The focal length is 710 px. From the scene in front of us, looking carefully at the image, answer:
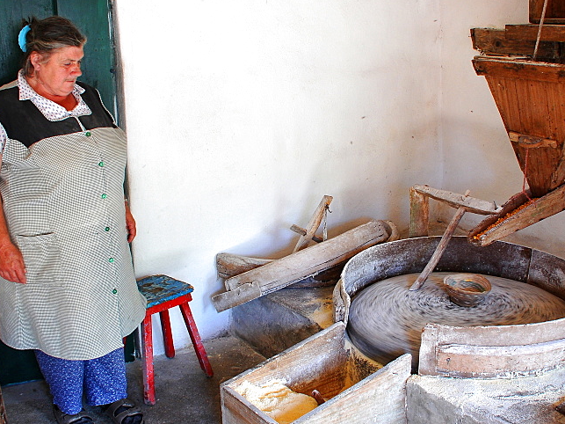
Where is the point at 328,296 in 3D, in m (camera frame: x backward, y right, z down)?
(-3.81, 0.25, 0.46)

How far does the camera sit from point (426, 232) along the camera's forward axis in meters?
3.94

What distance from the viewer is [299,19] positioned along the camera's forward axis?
3.91 meters

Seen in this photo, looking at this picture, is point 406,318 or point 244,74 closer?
point 406,318

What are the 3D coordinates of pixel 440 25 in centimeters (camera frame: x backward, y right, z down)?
(-445, 101, -118)

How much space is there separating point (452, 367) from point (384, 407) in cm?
32

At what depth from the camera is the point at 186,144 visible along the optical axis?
370 cm

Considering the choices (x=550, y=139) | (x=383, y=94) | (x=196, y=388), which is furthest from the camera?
(x=383, y=94)

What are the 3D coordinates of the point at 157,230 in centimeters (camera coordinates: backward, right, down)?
(-372, -64, 9)

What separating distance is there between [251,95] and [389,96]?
100 centimetres

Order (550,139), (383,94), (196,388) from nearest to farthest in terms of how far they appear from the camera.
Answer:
(550,139) → (196,388) → (383,94)

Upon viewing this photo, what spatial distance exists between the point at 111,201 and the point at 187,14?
3.53 ft

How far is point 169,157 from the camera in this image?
3.66m

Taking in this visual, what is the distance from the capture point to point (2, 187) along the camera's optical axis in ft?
9.75

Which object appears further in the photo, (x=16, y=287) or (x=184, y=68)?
(x=184, y=68)

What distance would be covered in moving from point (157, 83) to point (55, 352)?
1353 millimetres

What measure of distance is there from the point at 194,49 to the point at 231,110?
0.38 metres

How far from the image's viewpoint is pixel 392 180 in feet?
14.9

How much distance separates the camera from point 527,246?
3909 millimetres

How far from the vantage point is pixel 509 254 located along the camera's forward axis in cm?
374

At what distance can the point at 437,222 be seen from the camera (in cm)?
476

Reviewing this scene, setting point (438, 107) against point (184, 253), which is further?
point (438, 107)

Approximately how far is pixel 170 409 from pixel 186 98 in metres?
1.52
